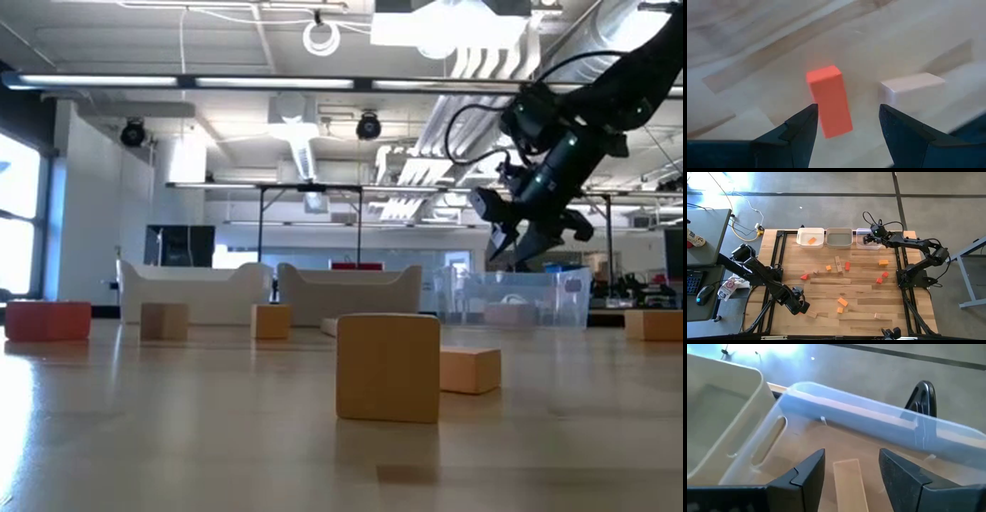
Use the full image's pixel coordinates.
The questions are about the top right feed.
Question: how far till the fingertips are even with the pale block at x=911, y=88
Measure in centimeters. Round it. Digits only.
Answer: 4

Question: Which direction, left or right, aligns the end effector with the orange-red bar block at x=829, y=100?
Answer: left

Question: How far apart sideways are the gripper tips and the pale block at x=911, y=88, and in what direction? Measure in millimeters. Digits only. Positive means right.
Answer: 60

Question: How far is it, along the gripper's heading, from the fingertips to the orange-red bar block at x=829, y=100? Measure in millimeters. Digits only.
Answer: 21

